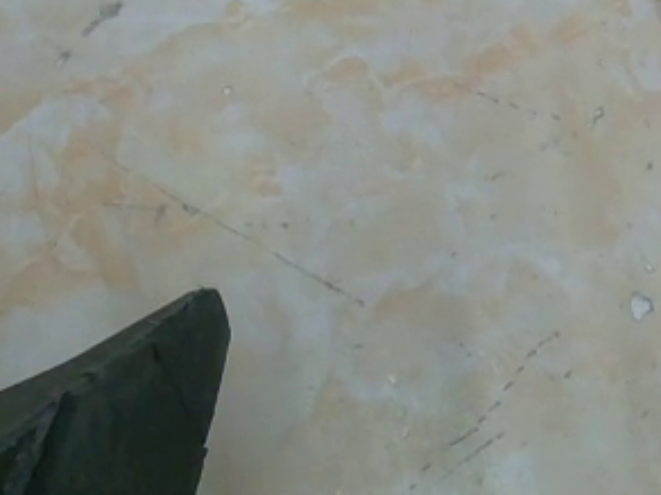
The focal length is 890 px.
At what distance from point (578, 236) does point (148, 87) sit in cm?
13.3

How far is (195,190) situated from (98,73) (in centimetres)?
3.9

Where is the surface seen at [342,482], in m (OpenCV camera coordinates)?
(0.004, 0.059, 0.229)

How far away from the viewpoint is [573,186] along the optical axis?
0.273 meters

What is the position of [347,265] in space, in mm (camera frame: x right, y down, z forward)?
(5, 5, 244)

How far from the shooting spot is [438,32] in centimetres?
27.3

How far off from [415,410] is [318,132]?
0.267 feet

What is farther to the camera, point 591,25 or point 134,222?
point 591,25

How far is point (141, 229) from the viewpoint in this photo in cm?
23.1

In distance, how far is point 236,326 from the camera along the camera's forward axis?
0.232m

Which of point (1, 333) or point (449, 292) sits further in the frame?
point (449, 292)

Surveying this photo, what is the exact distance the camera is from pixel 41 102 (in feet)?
0.761

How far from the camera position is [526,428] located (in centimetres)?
24.7

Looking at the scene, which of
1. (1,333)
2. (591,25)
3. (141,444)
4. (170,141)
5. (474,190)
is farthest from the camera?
(591,25)

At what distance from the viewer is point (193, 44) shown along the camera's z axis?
0.248 metres

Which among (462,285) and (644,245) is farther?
(644,245)

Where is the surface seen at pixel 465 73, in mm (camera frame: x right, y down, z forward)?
(42, -55, 272)

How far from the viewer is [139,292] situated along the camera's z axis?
227mm

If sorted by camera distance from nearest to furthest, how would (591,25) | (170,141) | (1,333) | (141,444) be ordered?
1. (141,444)
2. (1,333)
3. (170,141)
4. (591,25)

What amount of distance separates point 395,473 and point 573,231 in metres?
0.093

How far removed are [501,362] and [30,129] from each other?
0.452 feet

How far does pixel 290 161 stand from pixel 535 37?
0.098 metres

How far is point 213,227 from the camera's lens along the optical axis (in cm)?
23.6
